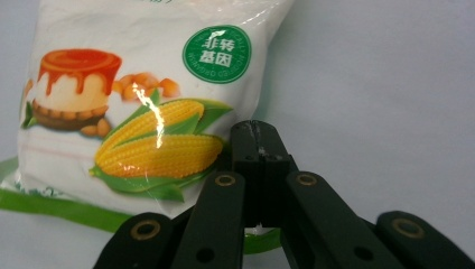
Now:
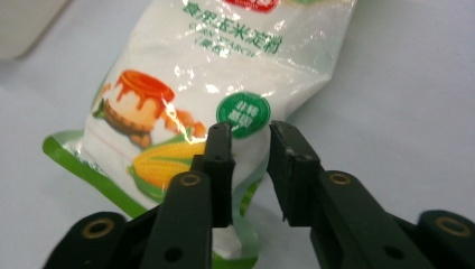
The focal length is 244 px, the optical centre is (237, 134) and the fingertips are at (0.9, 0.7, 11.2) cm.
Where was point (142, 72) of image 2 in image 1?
[68, 48]
